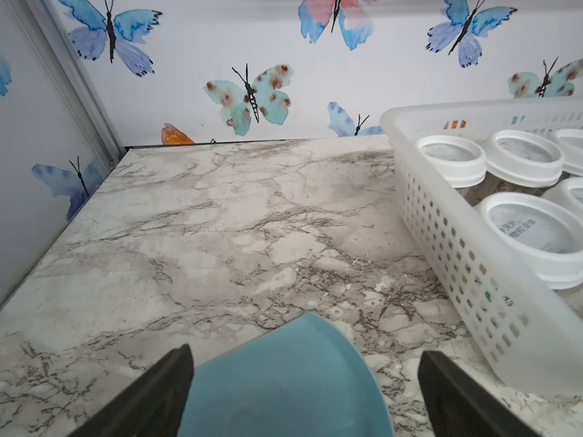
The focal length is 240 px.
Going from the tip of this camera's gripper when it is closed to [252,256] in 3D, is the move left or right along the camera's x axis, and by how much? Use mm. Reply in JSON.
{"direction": "left", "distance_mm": 45}

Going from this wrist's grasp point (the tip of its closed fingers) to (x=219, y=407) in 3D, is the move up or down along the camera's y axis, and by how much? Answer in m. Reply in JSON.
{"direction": "down", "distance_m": 0.065}

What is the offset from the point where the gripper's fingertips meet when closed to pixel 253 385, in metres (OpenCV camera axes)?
(-0.031, 0.058, 0.076)

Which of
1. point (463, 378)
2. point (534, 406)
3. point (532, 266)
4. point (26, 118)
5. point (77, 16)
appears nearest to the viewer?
point (463, 378)

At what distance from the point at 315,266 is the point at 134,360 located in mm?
162

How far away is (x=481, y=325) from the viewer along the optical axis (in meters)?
0.160

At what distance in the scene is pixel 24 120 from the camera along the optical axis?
33.6 cm

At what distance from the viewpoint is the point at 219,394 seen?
0.551 ft

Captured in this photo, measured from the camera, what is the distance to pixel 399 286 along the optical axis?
8.85 inches

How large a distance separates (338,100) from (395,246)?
297 mm

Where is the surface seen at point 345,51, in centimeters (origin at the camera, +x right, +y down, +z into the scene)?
(8.9, -25.7, 40.3)

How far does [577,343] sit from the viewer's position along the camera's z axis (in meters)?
0.088

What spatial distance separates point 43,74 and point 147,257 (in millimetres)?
313

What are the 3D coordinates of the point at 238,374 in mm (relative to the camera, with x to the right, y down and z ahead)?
(-38, 105, 176)

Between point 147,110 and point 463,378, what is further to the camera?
point 147,110

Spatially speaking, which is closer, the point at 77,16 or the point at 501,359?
the point at 501,359

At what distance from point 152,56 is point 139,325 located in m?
0.380

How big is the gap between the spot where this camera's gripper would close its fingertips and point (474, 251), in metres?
0.105

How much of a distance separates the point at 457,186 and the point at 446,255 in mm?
56

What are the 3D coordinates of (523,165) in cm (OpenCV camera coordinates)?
(19.7, -4.2, 19.8)

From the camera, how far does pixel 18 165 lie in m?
0.324

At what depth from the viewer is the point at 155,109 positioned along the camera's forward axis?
1.434 ft

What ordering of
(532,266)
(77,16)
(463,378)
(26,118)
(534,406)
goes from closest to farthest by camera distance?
(463,378), (532,266), (534,406), (26,118), (77,16)

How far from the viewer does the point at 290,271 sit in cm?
24.1

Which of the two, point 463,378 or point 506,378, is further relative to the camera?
point 506,378

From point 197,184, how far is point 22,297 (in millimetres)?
196

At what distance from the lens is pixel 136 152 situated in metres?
0.423
